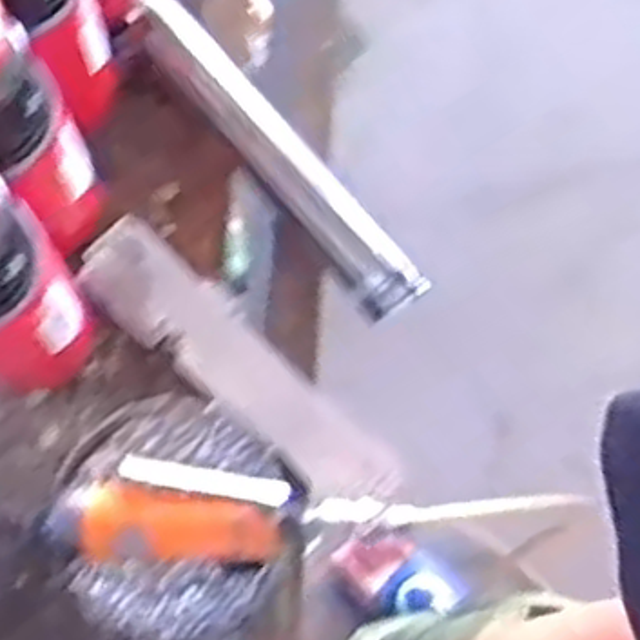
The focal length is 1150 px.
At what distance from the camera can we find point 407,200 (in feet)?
6.688

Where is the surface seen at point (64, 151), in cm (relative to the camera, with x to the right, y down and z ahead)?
(-14.7, -9.7, 64.7)

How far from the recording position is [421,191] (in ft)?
6.650

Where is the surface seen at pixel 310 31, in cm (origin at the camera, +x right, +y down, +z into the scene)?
(-0.6, -20.5, 80.4)

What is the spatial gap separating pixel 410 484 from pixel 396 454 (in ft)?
0.156

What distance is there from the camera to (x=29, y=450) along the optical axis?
731mm

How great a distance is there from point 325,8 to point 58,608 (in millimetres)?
445

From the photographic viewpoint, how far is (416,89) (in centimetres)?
197.7

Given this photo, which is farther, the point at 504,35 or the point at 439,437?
the point at 504,35

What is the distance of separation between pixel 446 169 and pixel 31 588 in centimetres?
142.4

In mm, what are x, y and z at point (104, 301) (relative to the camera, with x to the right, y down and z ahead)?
(-143, -12, 752)

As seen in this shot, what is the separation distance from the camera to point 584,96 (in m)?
1.927

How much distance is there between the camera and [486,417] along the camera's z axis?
167.8cm

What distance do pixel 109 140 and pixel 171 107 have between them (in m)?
0.053

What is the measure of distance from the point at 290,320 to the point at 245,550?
174 mm

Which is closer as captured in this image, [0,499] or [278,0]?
[0,499]

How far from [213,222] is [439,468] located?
100.4 cm

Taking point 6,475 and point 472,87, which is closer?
point 6,475

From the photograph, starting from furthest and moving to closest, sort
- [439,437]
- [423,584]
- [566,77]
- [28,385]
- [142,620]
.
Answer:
[566,77]
[439,437]
[423,584]
[28,385]
[142,620]

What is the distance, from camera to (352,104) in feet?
6.559

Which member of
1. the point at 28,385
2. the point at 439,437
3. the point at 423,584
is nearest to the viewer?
the point at 28,385

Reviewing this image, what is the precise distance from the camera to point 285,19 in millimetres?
808

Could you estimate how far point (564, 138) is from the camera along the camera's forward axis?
1957mm
